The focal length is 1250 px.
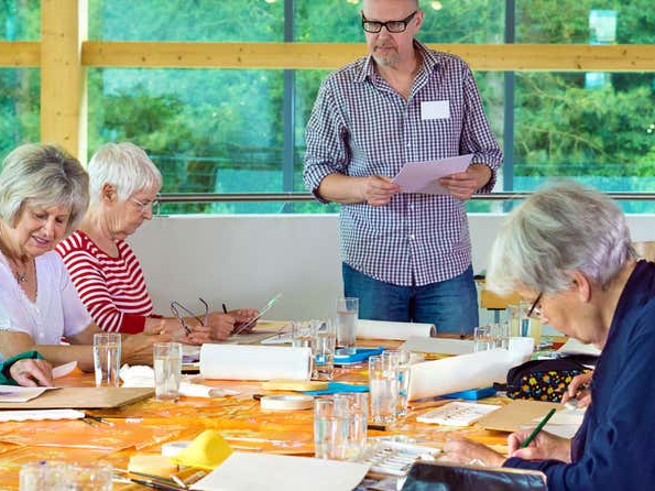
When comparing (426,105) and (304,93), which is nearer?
(426,105)

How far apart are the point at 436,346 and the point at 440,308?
90cm

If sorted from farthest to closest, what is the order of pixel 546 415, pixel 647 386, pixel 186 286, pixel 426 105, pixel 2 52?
pixel 2 52
pixel 186 286
pixel 426 105
pixel 546 415
pixel 647 386

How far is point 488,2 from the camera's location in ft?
28.4

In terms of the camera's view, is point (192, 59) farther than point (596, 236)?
Yes

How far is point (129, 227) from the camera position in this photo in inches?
162

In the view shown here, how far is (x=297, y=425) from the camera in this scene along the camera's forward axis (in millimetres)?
2506

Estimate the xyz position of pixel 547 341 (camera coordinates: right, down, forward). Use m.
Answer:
(0.68, 0.30, 3.88)

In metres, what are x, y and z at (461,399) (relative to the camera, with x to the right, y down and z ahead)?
(0.31, 0.35, 2.87)

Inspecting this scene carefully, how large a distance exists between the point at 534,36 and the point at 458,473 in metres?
7.38

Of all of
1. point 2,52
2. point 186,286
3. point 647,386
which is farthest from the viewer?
point 2,52

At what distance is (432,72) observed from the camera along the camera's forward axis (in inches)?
180

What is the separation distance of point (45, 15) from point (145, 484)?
6.65m

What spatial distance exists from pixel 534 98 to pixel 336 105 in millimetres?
4401

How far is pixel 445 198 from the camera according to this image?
4579 millimetres

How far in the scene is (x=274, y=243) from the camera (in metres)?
6.95

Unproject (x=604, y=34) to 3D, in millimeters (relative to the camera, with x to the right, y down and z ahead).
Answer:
(1929, -1466, 8713)

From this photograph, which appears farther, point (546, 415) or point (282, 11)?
point (282, 11)

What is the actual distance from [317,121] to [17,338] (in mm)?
1681

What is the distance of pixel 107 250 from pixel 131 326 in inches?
11.3

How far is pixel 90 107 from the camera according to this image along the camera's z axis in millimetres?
8693

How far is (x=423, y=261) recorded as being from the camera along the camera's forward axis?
4.47 metres

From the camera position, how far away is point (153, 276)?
6.59 meters
